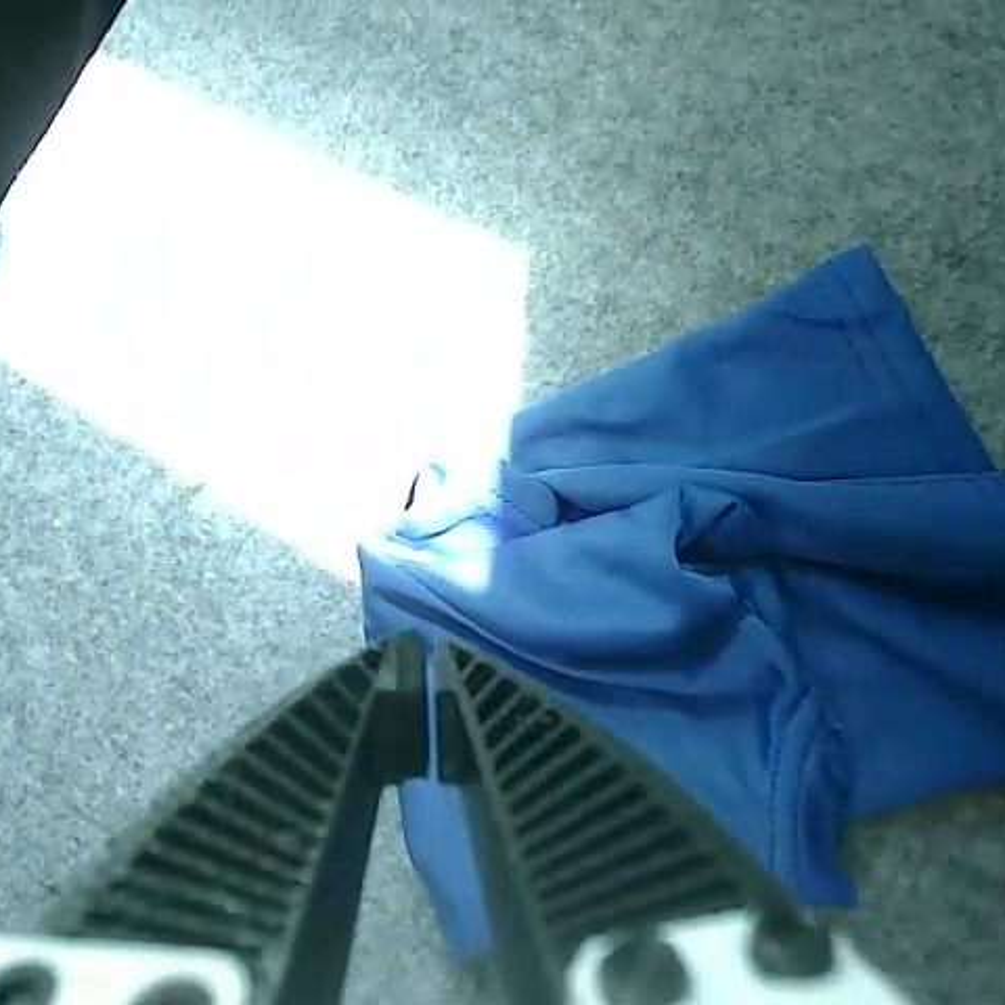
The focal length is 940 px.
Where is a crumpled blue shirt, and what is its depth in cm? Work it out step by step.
Pixel: (794, 568)
Edge pixels: (615, 369), (852, 814)
Apparent span = √((852 - 615)² + (814 - 369)²) = 504 px
True span ≈ 15.1 cm
Depth = focal length · true span / apparent span = 940 · 15.1 / 504 = 28.2 cm
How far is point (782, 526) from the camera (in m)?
0.27
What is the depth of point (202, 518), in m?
0.33
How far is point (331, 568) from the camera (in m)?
0.32
